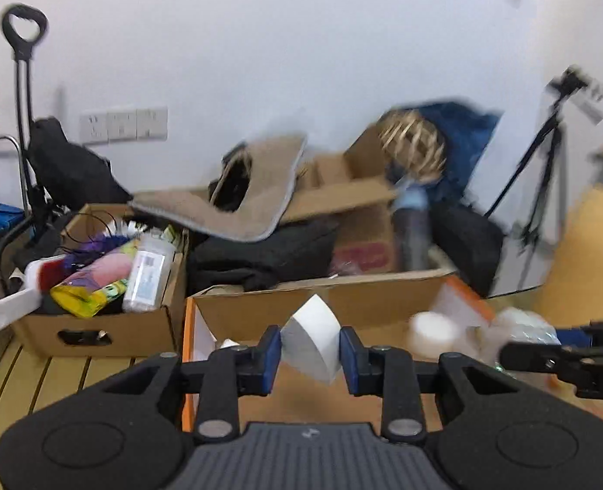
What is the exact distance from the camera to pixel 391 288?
0.388 metres

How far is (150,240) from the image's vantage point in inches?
13.04

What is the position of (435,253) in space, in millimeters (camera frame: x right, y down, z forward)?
(250, 15, 568)

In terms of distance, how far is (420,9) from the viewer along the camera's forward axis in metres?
0.762

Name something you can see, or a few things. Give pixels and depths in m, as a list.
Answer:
- white foam wedge (313, 341): 0.140 m

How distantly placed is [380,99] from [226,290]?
74.8 centimetres

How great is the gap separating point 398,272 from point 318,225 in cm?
20.0

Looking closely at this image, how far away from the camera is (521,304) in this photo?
1.531 ft

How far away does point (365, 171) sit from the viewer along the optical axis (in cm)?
70.0

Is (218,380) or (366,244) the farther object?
(366,244)

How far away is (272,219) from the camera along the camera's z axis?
0.474 metres

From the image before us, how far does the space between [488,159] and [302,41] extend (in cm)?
79.5

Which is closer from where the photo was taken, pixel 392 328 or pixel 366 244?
pixel 392 328

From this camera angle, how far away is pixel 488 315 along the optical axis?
328 millimetres

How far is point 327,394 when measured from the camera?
1.004ft

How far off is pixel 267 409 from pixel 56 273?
0.307m

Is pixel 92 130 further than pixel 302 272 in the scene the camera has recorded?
Yes

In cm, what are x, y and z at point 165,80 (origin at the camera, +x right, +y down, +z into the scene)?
(-35.6, -42.9, 71.3)
